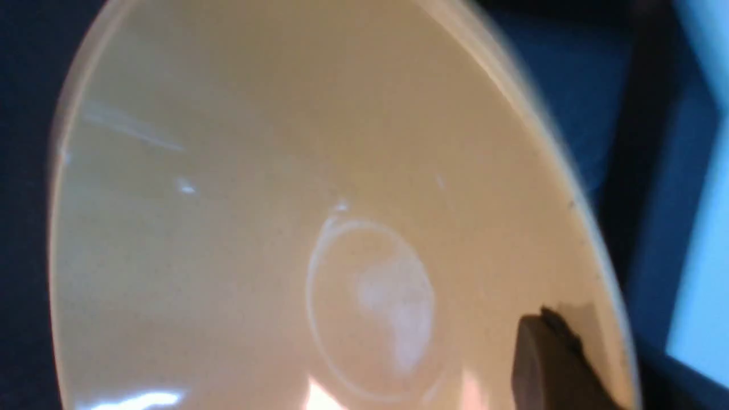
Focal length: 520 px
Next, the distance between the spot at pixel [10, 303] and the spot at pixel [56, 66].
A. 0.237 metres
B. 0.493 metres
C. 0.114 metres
C. 0.114 metres
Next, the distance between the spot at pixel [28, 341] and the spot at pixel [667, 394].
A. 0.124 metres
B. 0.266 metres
B. 0.266 metres
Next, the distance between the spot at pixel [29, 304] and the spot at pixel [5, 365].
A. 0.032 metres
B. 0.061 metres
A. 0.032 metres
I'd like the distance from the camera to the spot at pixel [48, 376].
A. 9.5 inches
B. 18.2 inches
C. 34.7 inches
A. 9.5 inches
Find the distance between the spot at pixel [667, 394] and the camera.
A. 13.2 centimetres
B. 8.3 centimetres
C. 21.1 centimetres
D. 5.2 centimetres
B. 8.3 centimetres
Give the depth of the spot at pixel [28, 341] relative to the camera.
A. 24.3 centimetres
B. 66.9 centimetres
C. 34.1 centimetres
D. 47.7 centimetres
A. 24.3 centimetres
